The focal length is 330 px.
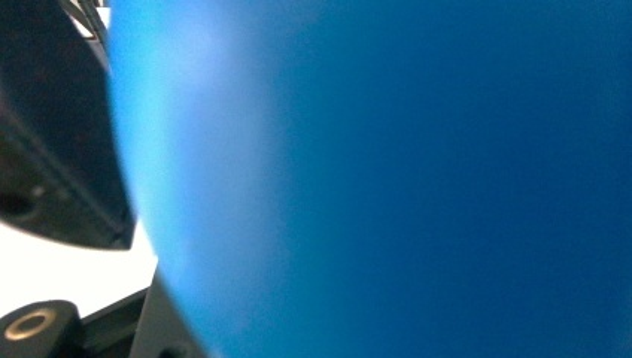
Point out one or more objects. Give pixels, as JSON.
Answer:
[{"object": "bottle", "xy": [388, 179]}]

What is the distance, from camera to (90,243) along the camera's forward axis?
0.144 ft

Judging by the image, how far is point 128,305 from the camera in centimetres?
6.6

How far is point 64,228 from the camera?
0.041 meters

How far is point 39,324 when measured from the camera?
55mm

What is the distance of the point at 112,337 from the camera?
2.43 inches
